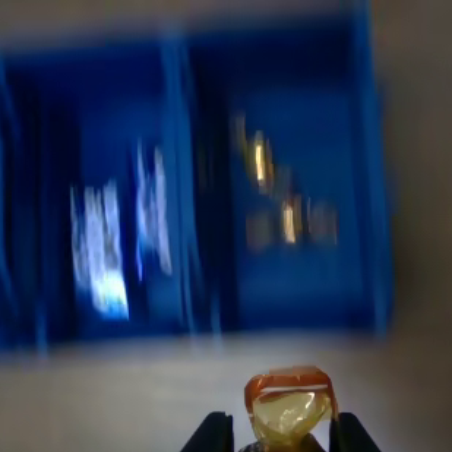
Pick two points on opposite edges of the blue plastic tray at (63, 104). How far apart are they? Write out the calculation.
Physical size ≈ 16.4 cm
Edge pixels: (92, 40), (110, 336)
Size in pixels = √((110 − 92)² + (336 − 40)²) = 297 px
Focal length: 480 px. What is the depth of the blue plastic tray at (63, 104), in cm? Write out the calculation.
Depth = focal length × physical size / size in pixels = 480 × 16.4 / 297 = 26.5 cm
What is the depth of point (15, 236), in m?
0.247
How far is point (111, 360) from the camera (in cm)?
30.8
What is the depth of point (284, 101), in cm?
30.8
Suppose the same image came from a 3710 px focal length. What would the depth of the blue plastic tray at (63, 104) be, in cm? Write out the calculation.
Depth = focal length × physical size / size in pixels = 3710 × 16.4 / 297 = 204.9 cm
